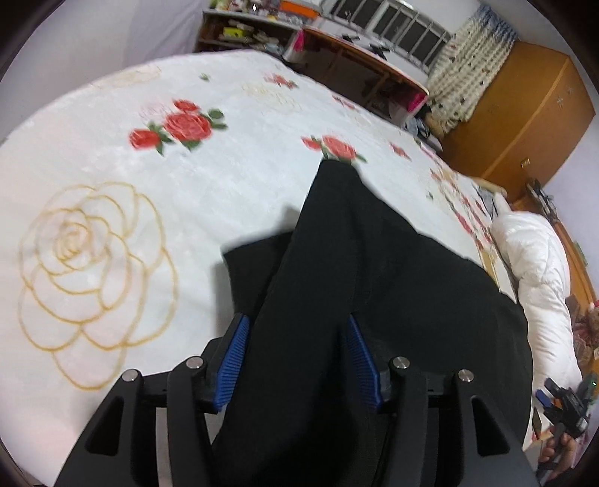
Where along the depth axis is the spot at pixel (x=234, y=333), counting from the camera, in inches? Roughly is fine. approx. 4 inches
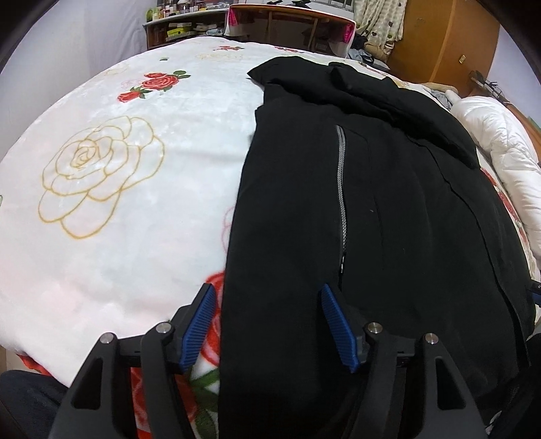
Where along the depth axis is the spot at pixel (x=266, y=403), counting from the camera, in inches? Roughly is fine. approx. 3 inches
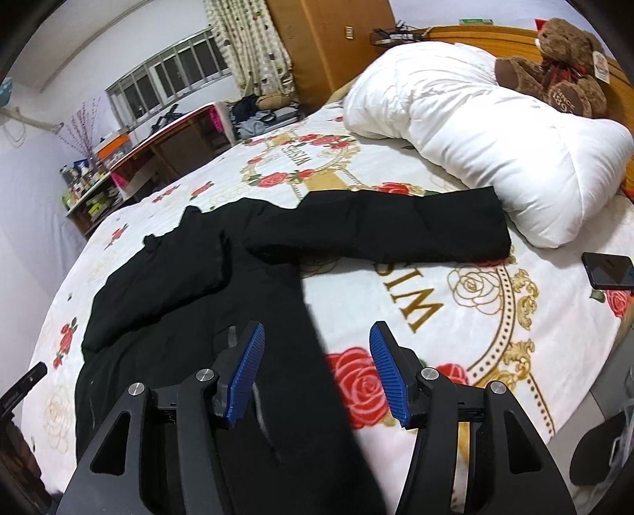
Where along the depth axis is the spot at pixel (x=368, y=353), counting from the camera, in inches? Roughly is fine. approx. 10 inches
